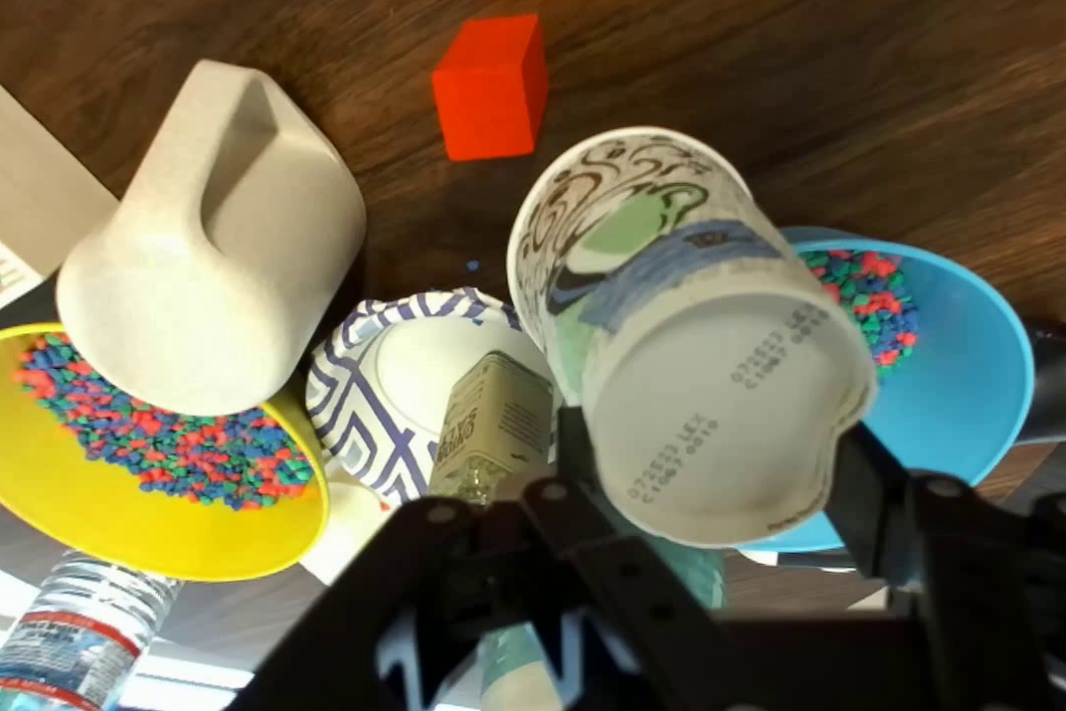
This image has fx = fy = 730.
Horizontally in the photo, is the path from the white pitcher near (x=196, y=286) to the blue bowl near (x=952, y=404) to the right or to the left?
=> Right
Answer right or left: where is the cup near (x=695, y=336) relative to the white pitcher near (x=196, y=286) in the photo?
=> Right
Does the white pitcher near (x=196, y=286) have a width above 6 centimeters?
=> Yes
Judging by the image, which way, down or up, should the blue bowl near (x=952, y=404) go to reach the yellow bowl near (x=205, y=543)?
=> Down
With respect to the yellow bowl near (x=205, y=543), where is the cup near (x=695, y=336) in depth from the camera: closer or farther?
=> Closer
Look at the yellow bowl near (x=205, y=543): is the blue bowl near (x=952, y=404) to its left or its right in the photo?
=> Right
